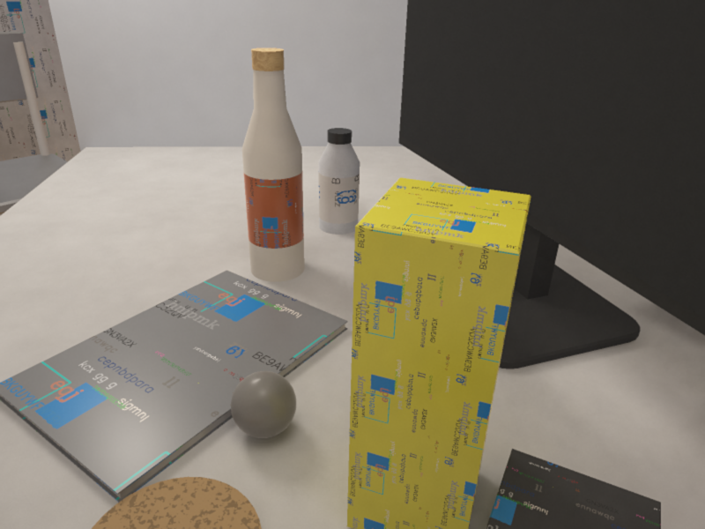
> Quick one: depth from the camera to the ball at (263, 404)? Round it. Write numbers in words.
thirty-six centimetres
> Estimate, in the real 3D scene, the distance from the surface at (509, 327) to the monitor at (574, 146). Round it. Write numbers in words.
seventeen centimetres
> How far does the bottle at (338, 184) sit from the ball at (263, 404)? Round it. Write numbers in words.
thirty-six centimetres
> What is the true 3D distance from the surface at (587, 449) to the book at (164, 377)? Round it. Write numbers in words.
thirty-two centimetres
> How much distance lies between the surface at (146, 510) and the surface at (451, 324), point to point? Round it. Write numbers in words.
twenty-three centimetres
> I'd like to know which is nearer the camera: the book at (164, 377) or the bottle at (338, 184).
the book
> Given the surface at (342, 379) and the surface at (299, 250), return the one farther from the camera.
the surface at (299, 250)
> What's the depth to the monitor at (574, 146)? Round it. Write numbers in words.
forty-four centimetres
